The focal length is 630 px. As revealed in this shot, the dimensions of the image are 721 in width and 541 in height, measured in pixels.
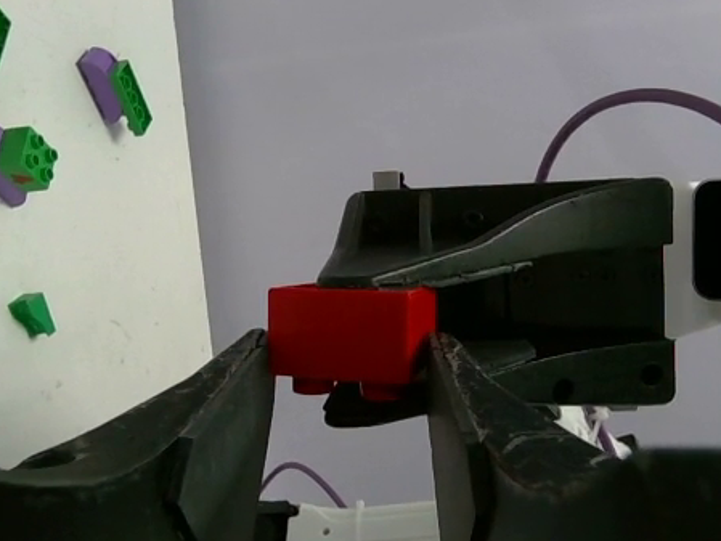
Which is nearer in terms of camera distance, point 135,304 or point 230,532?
point 230,532

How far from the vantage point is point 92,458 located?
0.075 metres

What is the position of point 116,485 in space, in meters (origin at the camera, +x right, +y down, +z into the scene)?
(-0.025, 0.022, 0.065)

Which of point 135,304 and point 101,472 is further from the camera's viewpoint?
point 135,304

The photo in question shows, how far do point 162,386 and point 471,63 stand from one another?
552 mm

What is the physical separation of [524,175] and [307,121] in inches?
11.71

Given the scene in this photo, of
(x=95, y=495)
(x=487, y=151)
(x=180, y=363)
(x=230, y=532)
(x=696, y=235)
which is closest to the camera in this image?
(x=95, y=495)

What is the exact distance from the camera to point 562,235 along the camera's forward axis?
18.1 cm

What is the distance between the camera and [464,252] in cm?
15.7

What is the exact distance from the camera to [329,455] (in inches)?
34.75

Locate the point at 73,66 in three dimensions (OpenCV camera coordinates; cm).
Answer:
(-25.3, -18.0, 55.7)

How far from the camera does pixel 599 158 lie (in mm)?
813

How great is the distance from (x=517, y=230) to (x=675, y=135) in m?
0.744

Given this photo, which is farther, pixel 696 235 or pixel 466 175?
pixel 466 175

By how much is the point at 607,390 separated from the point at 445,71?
2.311 feet

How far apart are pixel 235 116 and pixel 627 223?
742 millimetres

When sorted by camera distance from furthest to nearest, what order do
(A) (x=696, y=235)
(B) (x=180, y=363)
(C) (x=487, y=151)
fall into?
(C) (x=487, y=151) > (B) (x=180, y=363) > (A) (x=696, y=235)

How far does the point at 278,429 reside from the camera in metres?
0.888

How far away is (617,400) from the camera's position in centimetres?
19.3

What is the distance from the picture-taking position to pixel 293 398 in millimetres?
883

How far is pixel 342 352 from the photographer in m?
0.134

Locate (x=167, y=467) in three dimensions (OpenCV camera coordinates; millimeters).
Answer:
(-25, 26, 82)

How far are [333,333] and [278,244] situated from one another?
0.740 meters
